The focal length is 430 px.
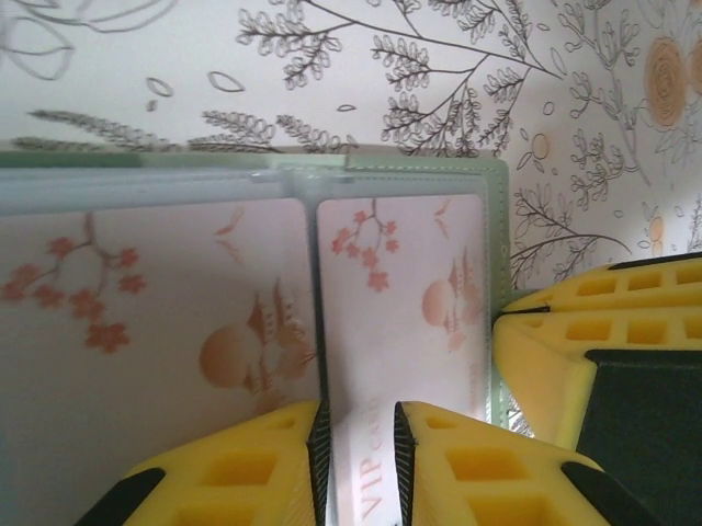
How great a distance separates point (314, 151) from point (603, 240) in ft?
0.44

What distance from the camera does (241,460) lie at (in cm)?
7.2

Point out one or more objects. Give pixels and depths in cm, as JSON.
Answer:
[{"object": "pink credit card", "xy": [400, 285], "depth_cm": 11.7}]

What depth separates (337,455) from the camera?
4.23 inches

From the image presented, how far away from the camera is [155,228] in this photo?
0.279 ft

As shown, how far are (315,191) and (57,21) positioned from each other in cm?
5.7

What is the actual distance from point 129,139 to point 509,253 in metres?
0.11

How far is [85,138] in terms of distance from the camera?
7.6 centimetres

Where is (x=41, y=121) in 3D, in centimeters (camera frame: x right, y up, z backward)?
(-5.4, 2.5, -7.3)

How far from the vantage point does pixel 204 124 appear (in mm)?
87

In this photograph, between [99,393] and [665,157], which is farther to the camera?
[665,157]

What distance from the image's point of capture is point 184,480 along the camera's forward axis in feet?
0.20

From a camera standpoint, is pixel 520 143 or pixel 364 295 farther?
pixel 520 143

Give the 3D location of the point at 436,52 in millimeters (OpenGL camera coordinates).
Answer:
(23, 59, -118)

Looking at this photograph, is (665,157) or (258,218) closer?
(258,218)

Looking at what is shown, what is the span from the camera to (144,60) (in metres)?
0.08

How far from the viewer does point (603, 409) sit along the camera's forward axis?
93 millimetres
